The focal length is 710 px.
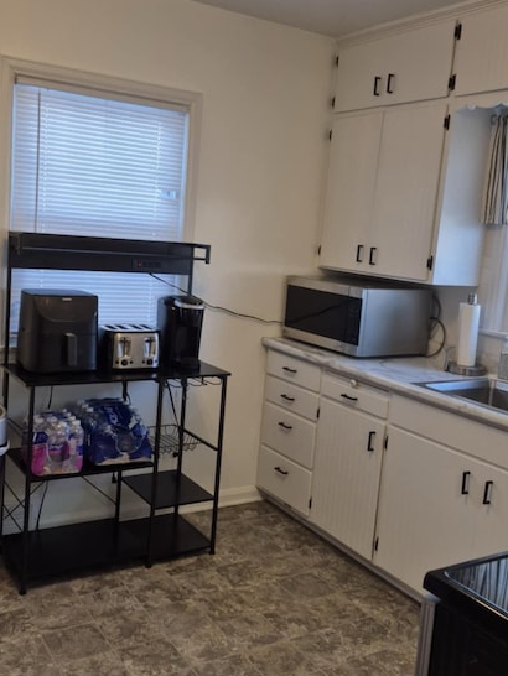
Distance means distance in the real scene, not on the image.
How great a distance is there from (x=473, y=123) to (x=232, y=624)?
2347 millimetres

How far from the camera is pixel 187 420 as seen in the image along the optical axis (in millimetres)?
3642

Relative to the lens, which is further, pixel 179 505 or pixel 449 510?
pixel 179 505

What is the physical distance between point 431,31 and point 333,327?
55.5 inches

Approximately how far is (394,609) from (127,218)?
6.81ft

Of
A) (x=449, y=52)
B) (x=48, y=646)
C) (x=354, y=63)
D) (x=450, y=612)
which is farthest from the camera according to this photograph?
(x=354, y=63)

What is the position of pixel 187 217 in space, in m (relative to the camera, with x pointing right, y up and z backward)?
(-0.32, 0.59, -3.47)

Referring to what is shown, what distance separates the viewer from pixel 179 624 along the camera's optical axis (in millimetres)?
2716

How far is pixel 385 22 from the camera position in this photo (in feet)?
11.0

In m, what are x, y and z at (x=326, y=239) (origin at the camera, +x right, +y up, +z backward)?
(0.39, 0.53, -3.84)

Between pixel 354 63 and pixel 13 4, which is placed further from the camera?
pixel 354 63

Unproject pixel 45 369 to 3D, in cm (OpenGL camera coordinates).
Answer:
(-83, -12, -284)

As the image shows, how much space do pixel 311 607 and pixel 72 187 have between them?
6.78 ft

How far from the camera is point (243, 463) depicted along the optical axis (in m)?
3.88

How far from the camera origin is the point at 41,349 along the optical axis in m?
2.82

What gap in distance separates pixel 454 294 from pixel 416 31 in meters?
1.23

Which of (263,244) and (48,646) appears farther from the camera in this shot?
(263,244)

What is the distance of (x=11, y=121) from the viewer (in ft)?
9.82

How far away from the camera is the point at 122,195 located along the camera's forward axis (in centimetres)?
331

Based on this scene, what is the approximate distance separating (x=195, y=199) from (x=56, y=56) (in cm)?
89

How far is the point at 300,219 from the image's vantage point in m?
3.82

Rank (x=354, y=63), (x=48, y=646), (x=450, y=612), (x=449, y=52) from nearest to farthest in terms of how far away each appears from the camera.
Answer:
(x=450, y=612) → (x=48, y=646) → (x=449, y=52) → (x=354, y=63)

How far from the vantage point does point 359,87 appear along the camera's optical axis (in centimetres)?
358
